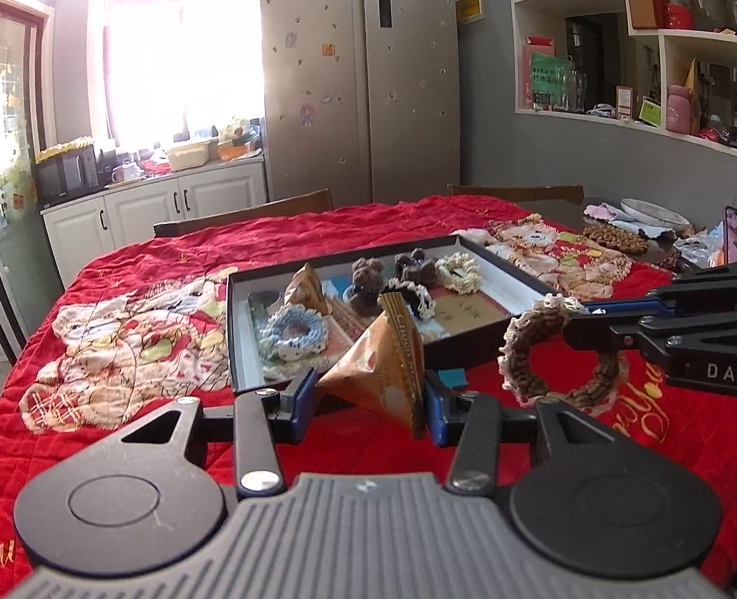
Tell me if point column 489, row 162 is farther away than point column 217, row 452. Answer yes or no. yes
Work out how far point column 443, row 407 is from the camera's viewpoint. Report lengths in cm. around 10.3 cm
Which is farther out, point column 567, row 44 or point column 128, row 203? point column 128, row 203
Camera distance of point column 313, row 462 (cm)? around 23.0 cm
